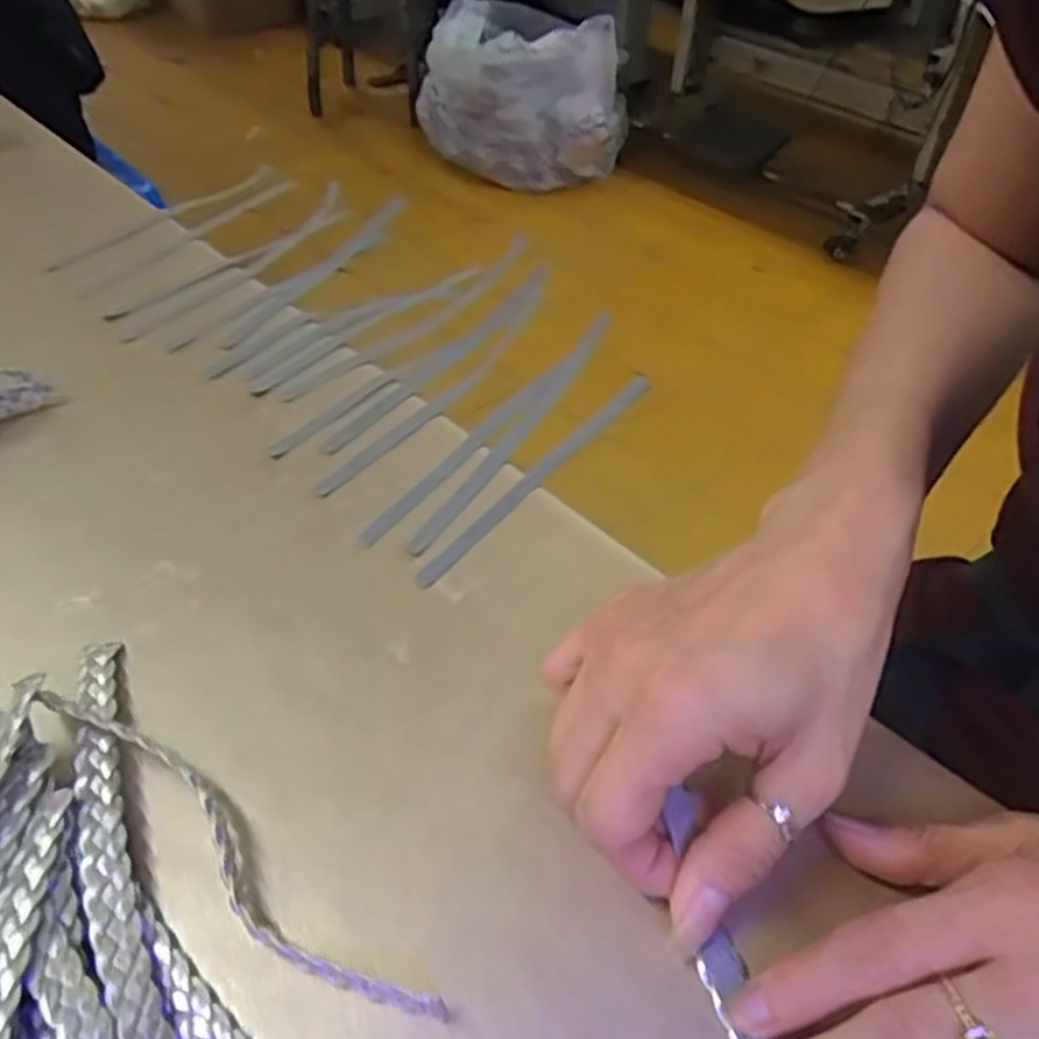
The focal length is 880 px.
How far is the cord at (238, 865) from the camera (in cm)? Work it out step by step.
Edge pixels: (52, 692), (380, 1003)
True span: about 13.0 cm
Apparent span = sqrt((380 - 52)^2 + (1003 - 692)^2) = 452 px
Distance from the camera = focal length * true span / apparent span = 880 * 13.0 / 452 = 25.3 cm
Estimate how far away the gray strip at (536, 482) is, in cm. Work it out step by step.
Edge pixels: (417, 584), (647, 377)
True span: about 13.6 cm
Apparent span = sqrt((647 - 417)^2 + (584 - 377)^2) = 309 px
Distance from the camera = focal length * true span / apparent span = 880 * 13.6 / 309 = 38.7 cm
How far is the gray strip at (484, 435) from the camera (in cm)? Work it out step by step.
Edge pixels: (359, 542), (608, 317)
True span: about 15.6 cm
Apparent span = sqrt((608 - 359)^2 + (542 - 317)^2) = 336 px
Distance from the camera = focal length * true span / apparent span = 880 * 15.6 / 336 = 40.9 cm
